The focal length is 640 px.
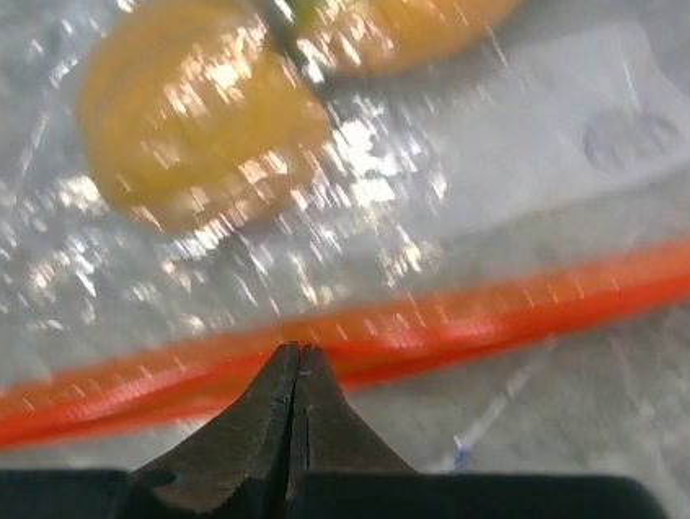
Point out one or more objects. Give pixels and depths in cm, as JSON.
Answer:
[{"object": "white label", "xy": [571, 116], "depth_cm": 19.6}]

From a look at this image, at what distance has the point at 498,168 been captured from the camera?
194 millimetres

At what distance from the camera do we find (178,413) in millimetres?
178

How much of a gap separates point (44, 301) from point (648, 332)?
0.179m

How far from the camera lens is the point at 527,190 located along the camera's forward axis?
0.633 feet

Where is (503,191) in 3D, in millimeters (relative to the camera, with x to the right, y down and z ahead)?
(47, -20, 193)

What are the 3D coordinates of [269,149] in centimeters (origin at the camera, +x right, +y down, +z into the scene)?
(-1.9, -2.8, 16.5)

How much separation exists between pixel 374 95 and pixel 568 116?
5.9 cm

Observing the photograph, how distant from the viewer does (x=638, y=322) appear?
0.612 feet

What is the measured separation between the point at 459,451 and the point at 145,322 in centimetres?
9.9

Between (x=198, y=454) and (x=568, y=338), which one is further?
(x=568, y=338)

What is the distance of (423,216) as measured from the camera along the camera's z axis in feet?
0.631

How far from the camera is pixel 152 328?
18.9cm

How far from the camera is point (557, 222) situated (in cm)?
19.1

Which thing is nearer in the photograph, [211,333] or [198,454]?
[198,454]

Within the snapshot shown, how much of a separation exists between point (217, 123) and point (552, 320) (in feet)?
0.337

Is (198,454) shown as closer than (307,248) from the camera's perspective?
Yes

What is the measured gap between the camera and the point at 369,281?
0.190 meters
